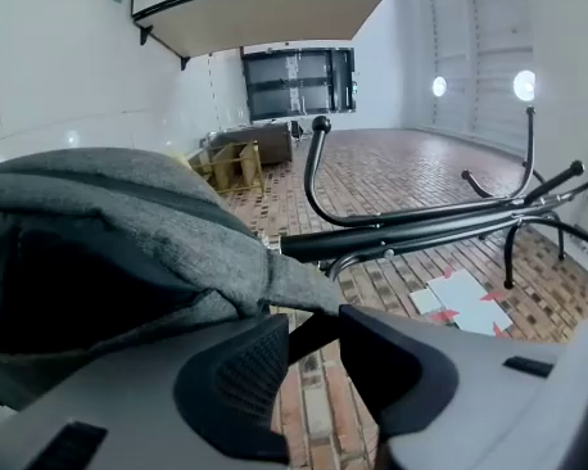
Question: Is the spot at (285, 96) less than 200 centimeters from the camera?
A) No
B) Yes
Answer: A) No

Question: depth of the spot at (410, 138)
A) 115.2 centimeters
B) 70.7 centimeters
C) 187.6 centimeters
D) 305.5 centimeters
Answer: D) 305.5 centimeters

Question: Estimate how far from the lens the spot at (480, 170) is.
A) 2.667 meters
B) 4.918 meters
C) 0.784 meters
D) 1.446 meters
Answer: D) 1.446 meters

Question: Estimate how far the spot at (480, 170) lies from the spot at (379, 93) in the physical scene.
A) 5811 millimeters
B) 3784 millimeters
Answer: B) 3784 millimeters

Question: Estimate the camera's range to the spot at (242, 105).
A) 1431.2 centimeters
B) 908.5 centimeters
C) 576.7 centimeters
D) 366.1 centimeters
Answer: D) 366.1 centimeters

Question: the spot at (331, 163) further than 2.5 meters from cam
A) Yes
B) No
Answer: B) No

